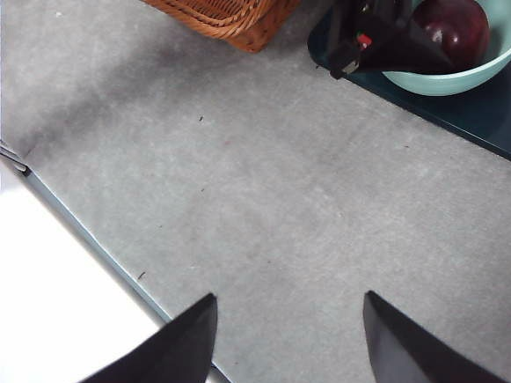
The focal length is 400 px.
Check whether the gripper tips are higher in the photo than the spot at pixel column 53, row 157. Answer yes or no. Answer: no
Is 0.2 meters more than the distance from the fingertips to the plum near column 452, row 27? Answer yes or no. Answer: no
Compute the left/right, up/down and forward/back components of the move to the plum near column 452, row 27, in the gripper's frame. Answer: right: 0.111 meters, up: 0.090 meters, forward: 0.193 meters
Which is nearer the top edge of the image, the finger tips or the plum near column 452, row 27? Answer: the plum near column 452, row 27
